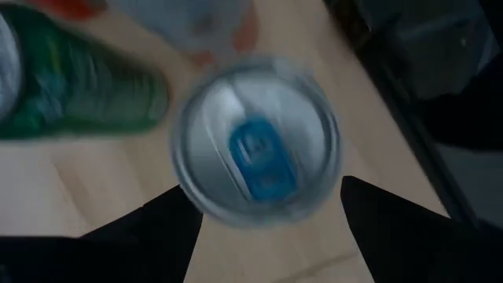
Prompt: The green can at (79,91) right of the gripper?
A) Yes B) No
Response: B

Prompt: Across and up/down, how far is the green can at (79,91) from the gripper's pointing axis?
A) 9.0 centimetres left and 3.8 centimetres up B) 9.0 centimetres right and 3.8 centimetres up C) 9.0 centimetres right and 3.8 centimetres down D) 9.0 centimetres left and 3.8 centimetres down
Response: A

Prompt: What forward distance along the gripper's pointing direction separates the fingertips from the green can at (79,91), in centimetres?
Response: 2.0 centimetres.

